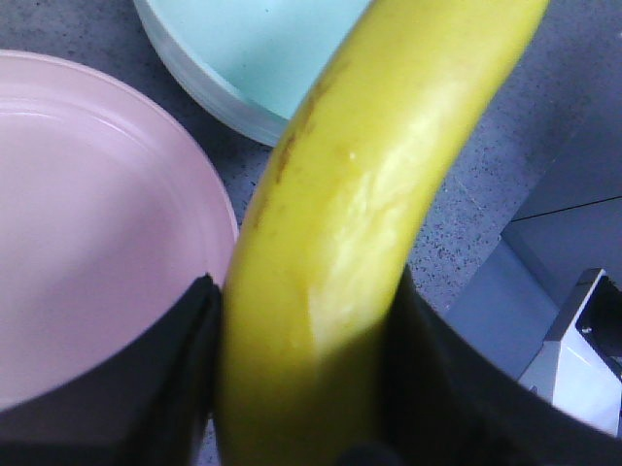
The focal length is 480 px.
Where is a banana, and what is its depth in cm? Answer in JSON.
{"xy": [362, 159], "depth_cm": 9.9}
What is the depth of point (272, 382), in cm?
9.9
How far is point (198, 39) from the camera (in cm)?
27.4
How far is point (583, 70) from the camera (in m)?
0.440
